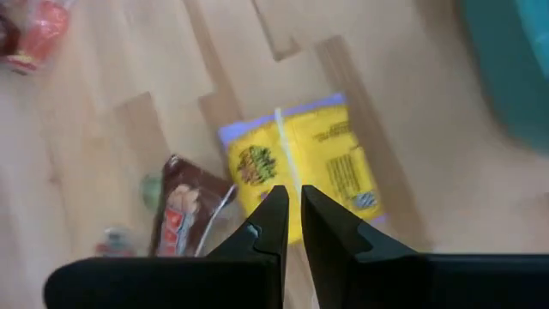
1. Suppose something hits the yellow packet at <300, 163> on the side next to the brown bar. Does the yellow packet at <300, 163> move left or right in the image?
right
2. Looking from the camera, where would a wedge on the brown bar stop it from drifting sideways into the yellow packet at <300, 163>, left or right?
right
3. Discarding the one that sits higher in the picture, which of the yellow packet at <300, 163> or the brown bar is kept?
the brown bar
